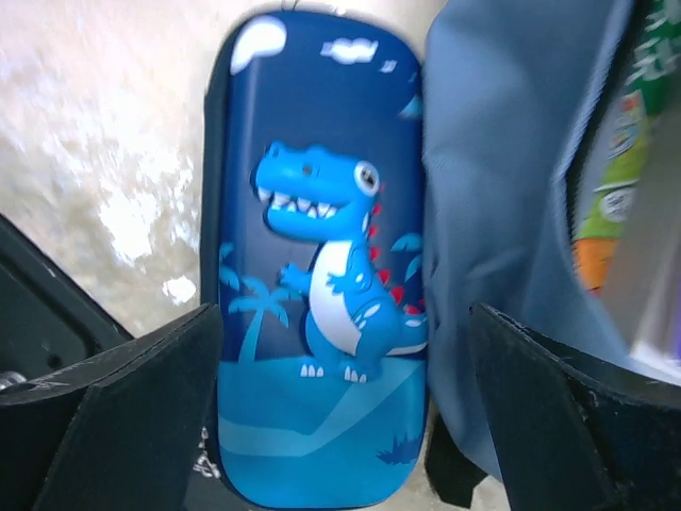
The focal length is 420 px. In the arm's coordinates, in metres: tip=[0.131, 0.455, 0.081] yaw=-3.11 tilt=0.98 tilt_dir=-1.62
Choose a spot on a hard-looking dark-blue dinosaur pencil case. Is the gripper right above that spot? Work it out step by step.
Hard-looking dark-blue dinosaur pencil case: pixel (314, 213)
Where the gripper would land: (339, 311)
Offset right in the image ≈ -0.010 m
Offset up in the image ≈ 0.040 m
Image right, in the arm's axes = (cos(yaw), sin(yaw)) = (cos(-3.11), sin(-3.11)) = (-1.000, -0.032)
Image up, in the arm's axes = (-sin(yaw), cos(yaw)) = (0.032, -1.000)
Move = offset right × image right + offset up × image up = -0.010 × (-1.000, -0.032) + 0.040 × (0.032, -1.000) = (0.011, -0.040) m
New position = tip + move = (0.131, 0.455) + (0.011, -0.040) = (0.142, 0.415) m
Distance to move = √(0.011² + (-0.040)²) = 0.041 m
Lined up (within 0.02 m)? 0.041 ≥ 0.02, so no
